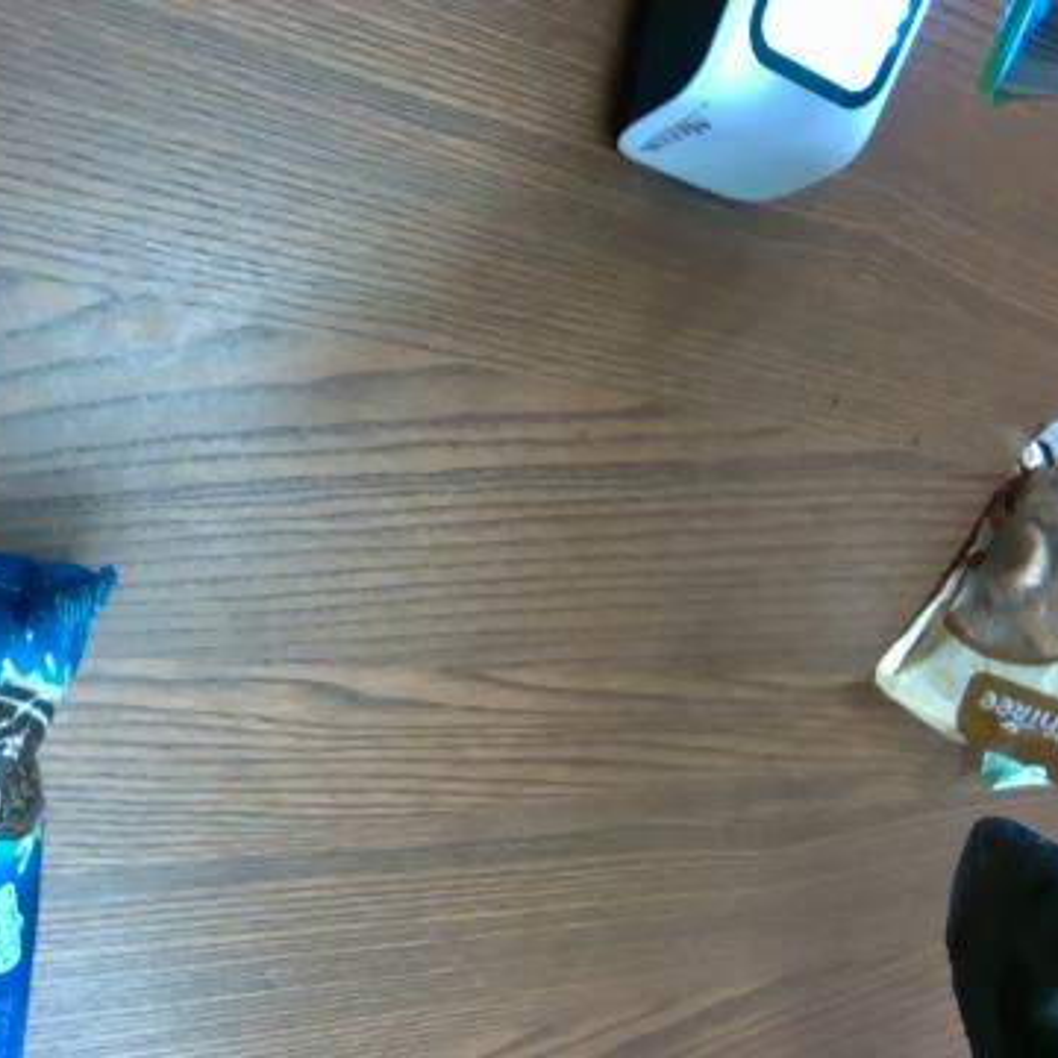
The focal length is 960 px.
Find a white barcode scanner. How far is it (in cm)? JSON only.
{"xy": [759, 74], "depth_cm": 33.9}
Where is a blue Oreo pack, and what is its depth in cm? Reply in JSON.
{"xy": [7, 606], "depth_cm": 27.3}
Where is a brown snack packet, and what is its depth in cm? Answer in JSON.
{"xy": [1027, 662], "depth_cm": 48.5}
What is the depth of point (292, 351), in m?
0.335
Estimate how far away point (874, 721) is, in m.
0.514
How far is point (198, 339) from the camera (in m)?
0.320
